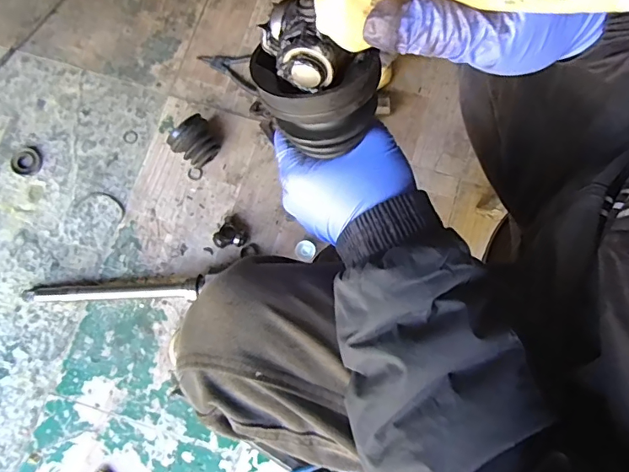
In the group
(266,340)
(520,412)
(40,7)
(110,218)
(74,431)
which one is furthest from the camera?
(40,7)

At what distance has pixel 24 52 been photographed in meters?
1.017

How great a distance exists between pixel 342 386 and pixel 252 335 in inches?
2.91

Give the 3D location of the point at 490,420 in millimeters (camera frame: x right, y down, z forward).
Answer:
(99, 104, 266)

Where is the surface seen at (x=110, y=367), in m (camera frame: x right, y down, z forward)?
(-0.372, 0.238, 0.860)

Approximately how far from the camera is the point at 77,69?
101.0cm

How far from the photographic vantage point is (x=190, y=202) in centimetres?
92.5

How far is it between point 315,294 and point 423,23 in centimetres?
20.6

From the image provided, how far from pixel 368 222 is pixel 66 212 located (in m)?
0.809

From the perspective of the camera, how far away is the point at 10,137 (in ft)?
3.164

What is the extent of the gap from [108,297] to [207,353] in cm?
61.2

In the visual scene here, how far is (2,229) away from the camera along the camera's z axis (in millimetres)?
927

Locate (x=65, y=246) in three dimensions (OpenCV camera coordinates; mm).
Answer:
(-482, 20, 915)

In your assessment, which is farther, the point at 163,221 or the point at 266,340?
the point at 163,221

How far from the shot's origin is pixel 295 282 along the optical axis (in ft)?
1.183

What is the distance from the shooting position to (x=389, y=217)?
0.314 metres

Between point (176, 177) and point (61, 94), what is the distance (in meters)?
0.324

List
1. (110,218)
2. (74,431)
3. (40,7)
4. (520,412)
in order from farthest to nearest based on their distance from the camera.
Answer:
(40,7)
(110,218)
(74,431)
(520,412)

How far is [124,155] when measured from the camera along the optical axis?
962mm

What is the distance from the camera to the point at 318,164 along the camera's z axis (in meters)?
0.331

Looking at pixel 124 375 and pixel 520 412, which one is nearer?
pixel 520 412

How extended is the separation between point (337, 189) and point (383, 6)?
143 millimetres

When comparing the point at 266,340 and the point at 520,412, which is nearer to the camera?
the point at 520,412
